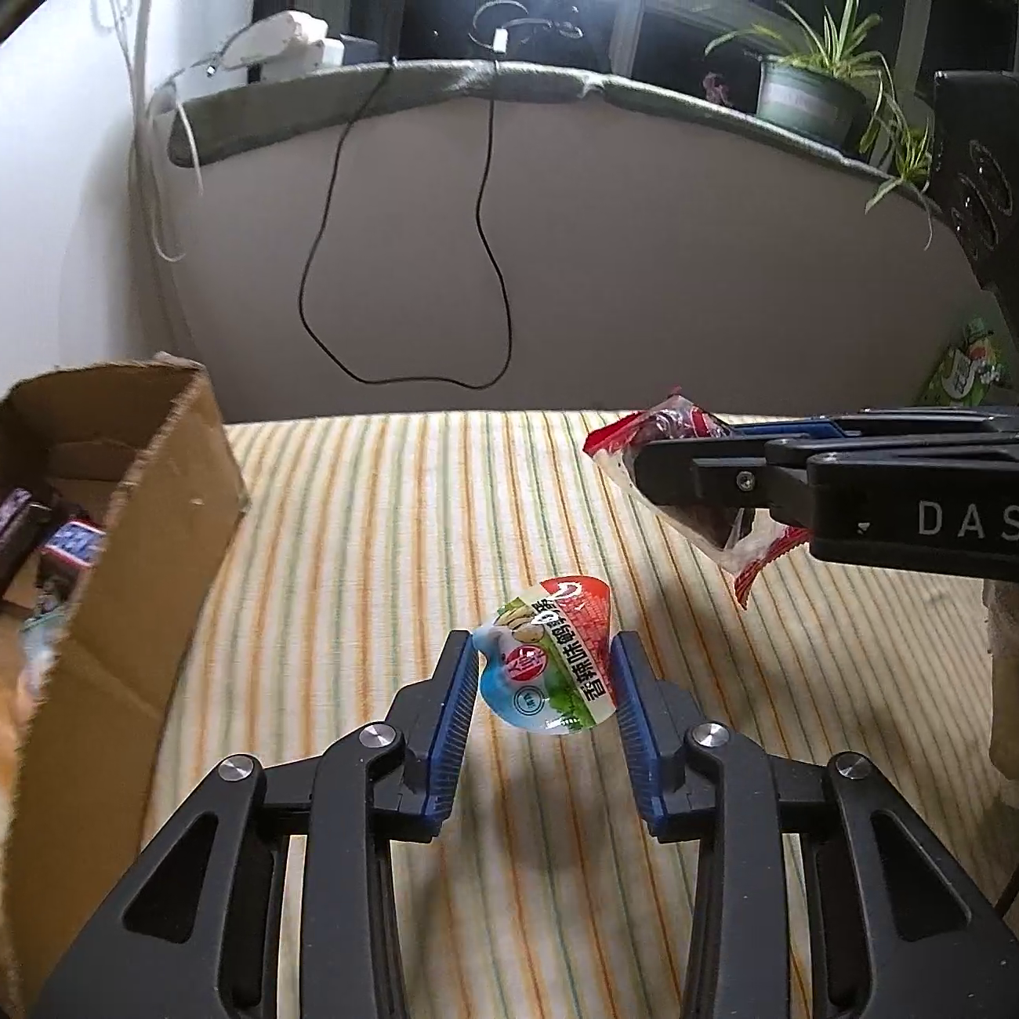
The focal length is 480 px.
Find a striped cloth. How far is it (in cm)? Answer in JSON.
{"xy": [389, 532], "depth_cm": 17.3}
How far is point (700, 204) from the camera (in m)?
0.419
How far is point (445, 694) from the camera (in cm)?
9.1
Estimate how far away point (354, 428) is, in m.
0.208
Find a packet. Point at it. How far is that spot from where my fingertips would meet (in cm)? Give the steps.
Where the fingertips would meet: pixel (543, 646), depth ≈ 13.1 cm
Packet: pixel (546, 645), depth ≈ 11.1 cm
Forward = object depth - fingertip depth = 11.1 - 13.1 = -2.0 cm
Right of the fingertips ≈ 0.1 cm
Down from the fingertips ≈ -0.6 cm
Distance = √(forward² + right² + down²) = √((-2.0)² + 0.1² + (-0.6)²) = 2.1 cm
